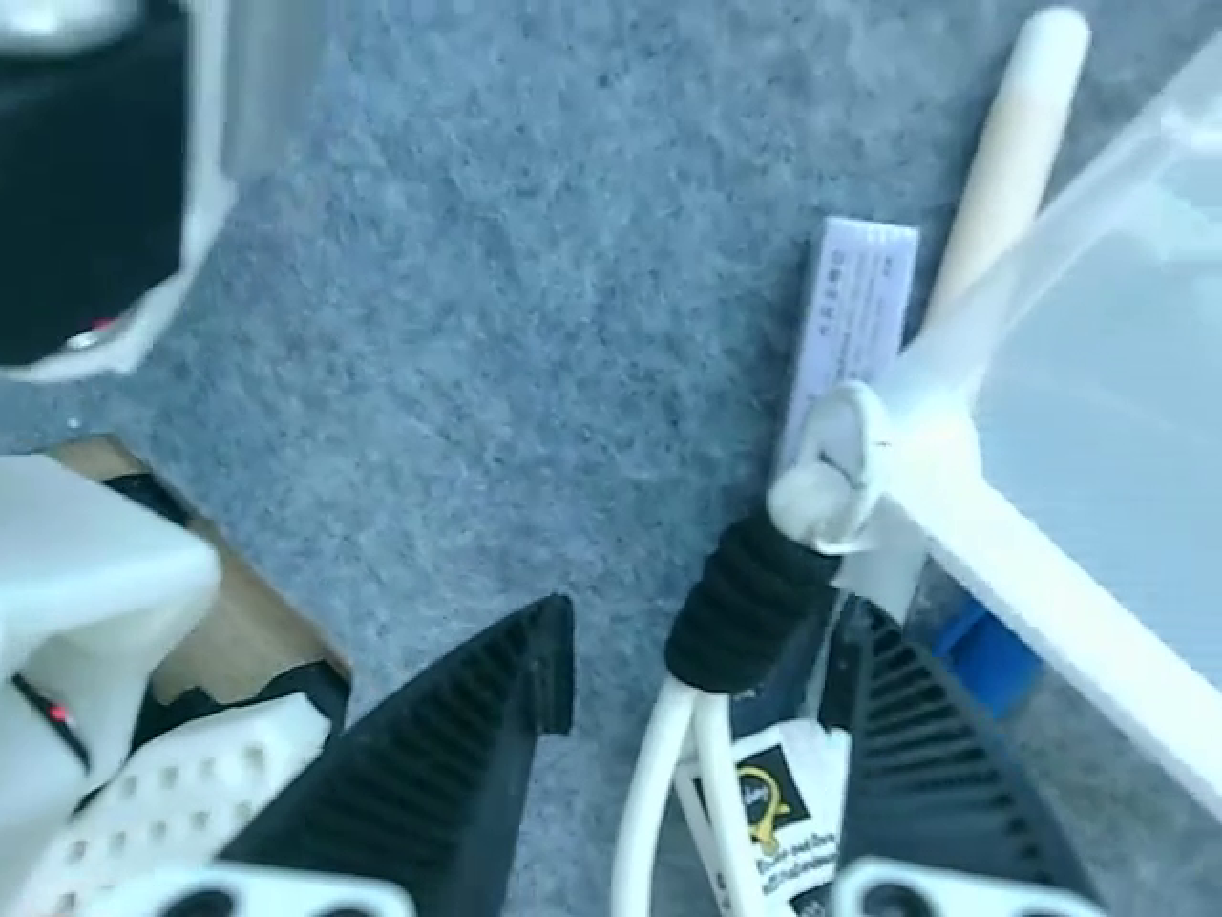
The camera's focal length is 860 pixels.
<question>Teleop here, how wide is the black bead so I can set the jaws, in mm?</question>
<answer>16 mm</answer>
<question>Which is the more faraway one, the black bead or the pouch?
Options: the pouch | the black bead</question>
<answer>the pouch</answer>
